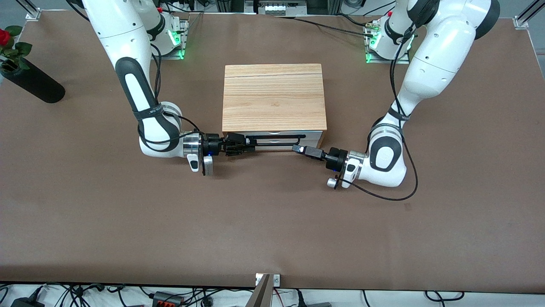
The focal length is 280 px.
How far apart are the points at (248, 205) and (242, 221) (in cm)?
6.0
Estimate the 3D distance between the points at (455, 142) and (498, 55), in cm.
51.8
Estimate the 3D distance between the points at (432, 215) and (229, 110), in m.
0.838
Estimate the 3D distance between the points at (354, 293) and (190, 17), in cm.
137.7
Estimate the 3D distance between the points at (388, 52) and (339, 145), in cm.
48.9
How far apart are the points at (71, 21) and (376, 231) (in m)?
1.654
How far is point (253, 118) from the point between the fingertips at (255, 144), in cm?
9.3
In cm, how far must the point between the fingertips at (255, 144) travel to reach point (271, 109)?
13.2
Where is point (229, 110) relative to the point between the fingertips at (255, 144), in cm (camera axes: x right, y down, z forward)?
-8.7, -11.5, -2.2
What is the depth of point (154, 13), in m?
1.111
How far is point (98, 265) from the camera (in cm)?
97.8
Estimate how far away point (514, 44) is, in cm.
128.6
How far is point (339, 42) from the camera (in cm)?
128.9
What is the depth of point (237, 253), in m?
0.996
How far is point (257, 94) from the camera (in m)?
0.961
